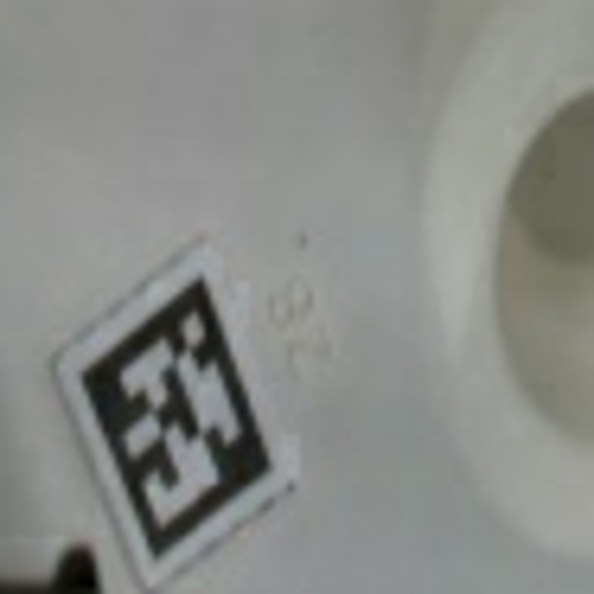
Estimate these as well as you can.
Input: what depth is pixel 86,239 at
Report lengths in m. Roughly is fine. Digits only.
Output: 0.14
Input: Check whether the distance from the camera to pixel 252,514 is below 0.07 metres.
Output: No.
